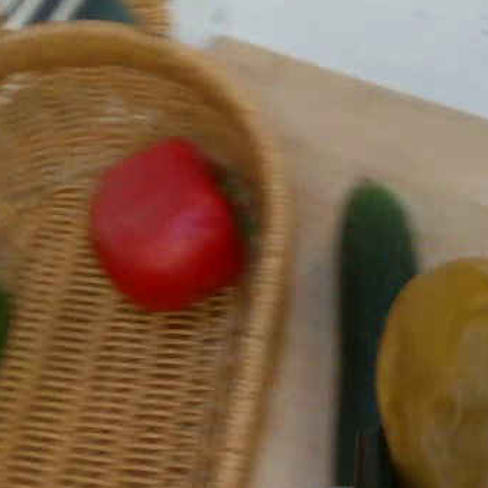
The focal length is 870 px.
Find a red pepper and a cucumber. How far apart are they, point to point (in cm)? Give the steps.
Red pepper: at (166, 237), depth ~ 36.7 cm
Cucumber: at (376, 241), depth ~ 38.5 cm
Difference across the image ~ 8.9 cm
Depth difference = 38.5 - 36.7 = 1.8 cm
Total distance = sqrt(difference across the image**2 + depth difference**2) = sqrt(8.9**2 + 1.8**2) = 9.1 cm
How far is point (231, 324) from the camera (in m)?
0.415
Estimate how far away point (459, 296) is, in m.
0.171
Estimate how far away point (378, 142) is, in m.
0.454
